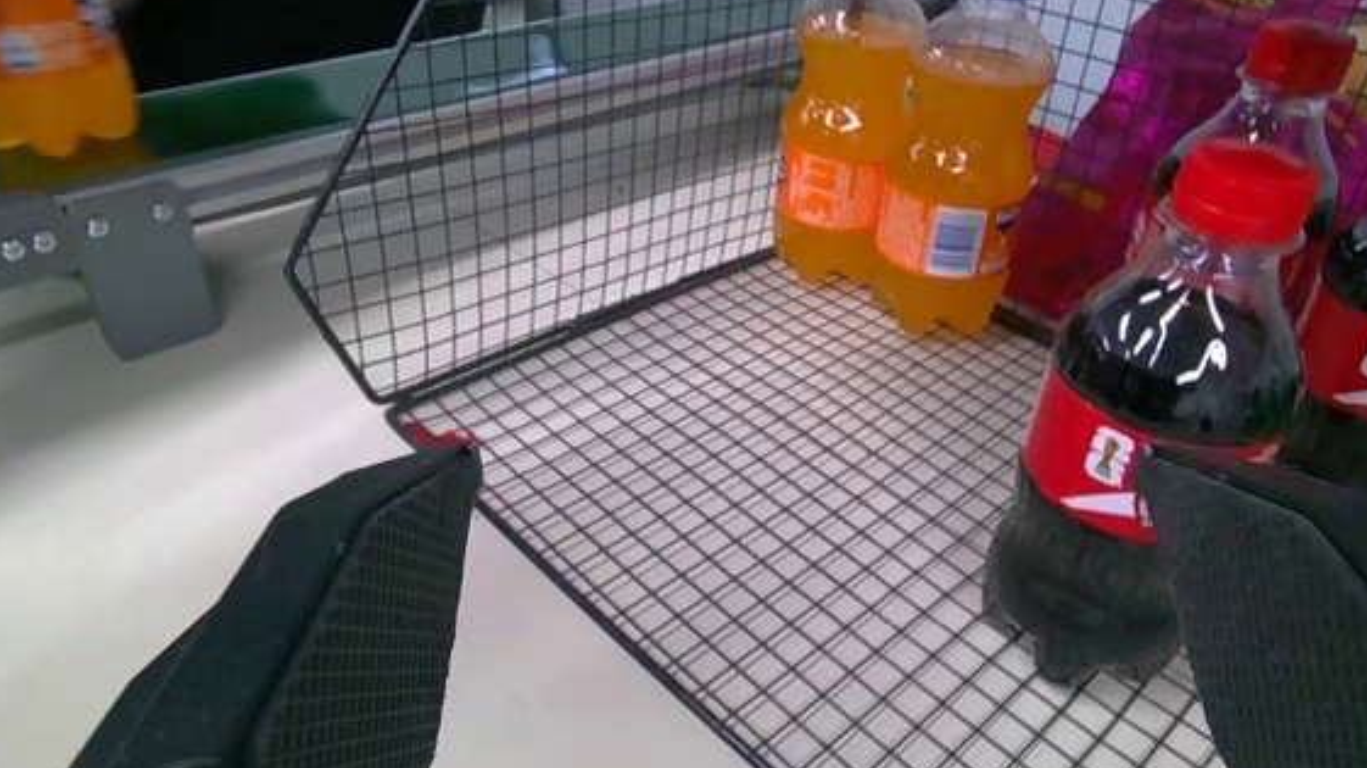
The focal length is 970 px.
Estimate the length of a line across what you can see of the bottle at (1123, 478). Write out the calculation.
Physical span ≈ 15.6 cm
Opposite edges: (1033, 657), (1287, 154)
Span in pixels = √((1287 - 1033)² + (657 - 154)²) = 563 px
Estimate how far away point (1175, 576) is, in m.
0.094
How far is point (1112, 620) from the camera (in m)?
0.277
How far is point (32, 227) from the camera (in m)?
0.343
